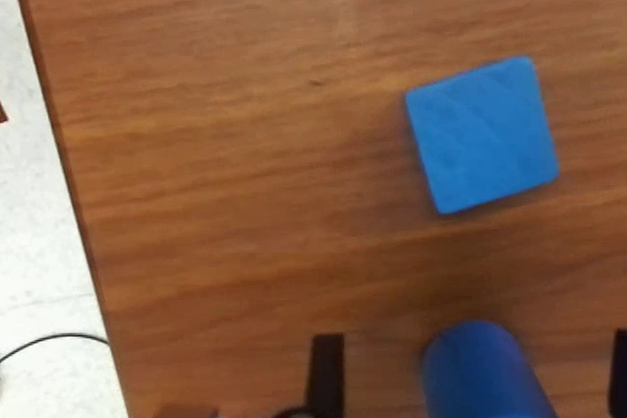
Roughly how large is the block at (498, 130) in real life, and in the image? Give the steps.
Real span ≈ 2.8 cm
Opposite edges: (419, 155), (546, 116)
Span in pixels = √((546 − 419)² + (155 − 116)²) = 133 px
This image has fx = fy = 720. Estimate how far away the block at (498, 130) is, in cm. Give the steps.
Distance = focal length × real span / span in pixels = 720 × 2.8 / 133 = 15.2 cm
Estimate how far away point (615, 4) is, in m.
0.173
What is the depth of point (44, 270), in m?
0.969
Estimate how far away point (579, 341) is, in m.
0.199
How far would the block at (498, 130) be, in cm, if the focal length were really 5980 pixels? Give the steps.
Distance = focal length × real span / span in pixels = 5980 × 2.8 / 133 = 125.9 cm
